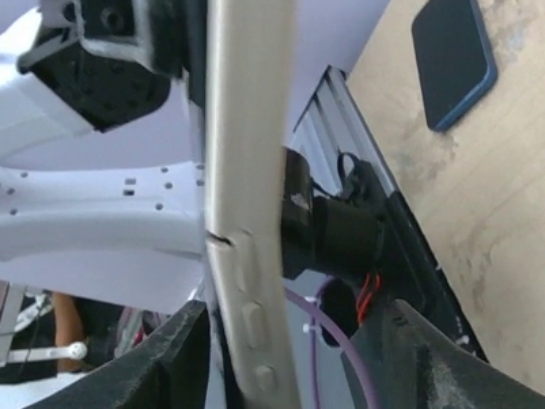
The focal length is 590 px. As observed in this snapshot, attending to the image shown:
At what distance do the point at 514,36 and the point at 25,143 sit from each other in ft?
1.111

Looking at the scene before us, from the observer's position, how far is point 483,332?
0.371m

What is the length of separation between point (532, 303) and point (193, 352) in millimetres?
280

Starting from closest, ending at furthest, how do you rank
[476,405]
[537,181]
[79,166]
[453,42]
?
[476,405], [537,181], [453,42], [79,166]

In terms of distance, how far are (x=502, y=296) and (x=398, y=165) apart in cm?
18.9

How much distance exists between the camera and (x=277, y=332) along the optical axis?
10.6 centimetres

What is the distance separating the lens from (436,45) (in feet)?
1.654

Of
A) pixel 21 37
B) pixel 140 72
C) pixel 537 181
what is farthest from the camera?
pixel 537 181

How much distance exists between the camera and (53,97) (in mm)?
331

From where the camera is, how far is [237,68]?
0.276 ft

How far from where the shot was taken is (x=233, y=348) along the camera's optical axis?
0.106 metres

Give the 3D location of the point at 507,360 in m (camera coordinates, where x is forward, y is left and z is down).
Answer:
(0.344, -0.143, 0.095)

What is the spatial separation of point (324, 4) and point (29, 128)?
41.8cm

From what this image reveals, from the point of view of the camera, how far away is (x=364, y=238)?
475 millimetres

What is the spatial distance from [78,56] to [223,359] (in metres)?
0.240

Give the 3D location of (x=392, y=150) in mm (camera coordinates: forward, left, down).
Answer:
(544, -111, -49)

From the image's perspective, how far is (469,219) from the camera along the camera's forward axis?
16.32 inches

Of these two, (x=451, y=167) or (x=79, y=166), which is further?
(x=79, y=166)

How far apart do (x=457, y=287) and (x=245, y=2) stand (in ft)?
1.189

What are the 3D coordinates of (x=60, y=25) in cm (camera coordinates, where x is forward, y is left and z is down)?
(30.8, 10.5, -8.9)

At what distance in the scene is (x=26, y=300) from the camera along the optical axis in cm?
121.5

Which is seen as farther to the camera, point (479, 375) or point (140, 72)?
point (140, 72)
